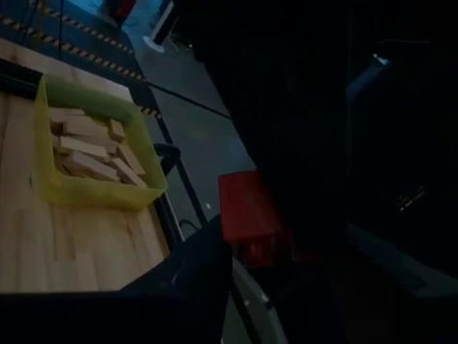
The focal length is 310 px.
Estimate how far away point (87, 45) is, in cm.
279.9
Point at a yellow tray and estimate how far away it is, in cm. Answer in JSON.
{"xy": [66, 190], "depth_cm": 44.0}
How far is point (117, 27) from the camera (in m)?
3.545
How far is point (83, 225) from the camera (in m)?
0.463
